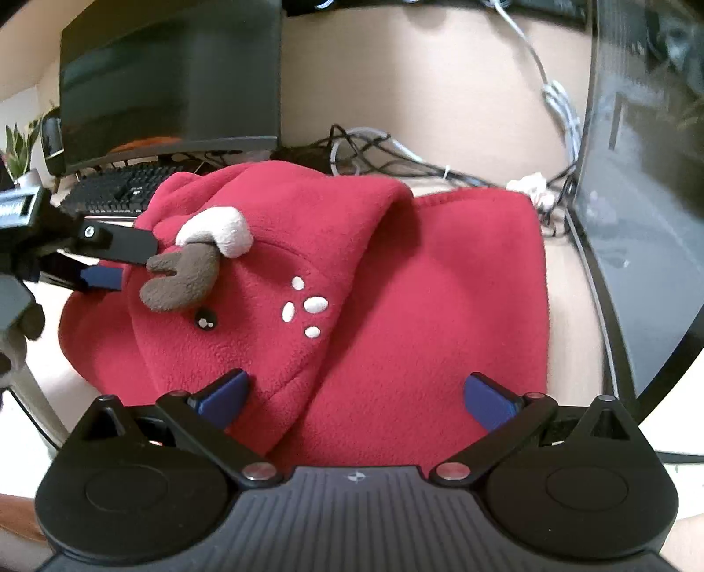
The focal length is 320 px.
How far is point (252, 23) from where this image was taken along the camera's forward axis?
288mm

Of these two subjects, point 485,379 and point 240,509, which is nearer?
point 240,509

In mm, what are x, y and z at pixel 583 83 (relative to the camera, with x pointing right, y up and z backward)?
(300, 287, -305)

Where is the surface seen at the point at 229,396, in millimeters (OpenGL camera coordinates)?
(-47, -36, -106)

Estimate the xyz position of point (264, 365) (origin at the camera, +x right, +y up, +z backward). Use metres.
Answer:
(-0.039, -0.028, -0.125)

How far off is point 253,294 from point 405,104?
0.435 metres

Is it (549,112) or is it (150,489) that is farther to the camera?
(549,112)

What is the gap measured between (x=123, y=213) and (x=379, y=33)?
0.475m

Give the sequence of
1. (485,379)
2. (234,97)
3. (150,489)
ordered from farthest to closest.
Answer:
(234,97) → (485,379) → (150,489)

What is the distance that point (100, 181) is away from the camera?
445 millimetres

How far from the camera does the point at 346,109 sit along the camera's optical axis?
0.471 meters

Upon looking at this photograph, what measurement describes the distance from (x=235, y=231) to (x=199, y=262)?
2.3 centimetres

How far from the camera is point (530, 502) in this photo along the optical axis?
4.5 cm

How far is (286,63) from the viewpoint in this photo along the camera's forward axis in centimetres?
44.9

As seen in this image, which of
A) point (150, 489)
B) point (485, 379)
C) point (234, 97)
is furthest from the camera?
point (234, 97)

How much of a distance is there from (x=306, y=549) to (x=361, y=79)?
1.793ft

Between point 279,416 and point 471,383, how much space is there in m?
0.073

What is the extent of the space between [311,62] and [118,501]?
580 mm

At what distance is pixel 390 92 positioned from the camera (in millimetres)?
437

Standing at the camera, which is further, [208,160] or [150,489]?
[208,160]

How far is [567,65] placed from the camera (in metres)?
0.303

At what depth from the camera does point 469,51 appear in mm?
360

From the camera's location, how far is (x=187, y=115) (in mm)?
380
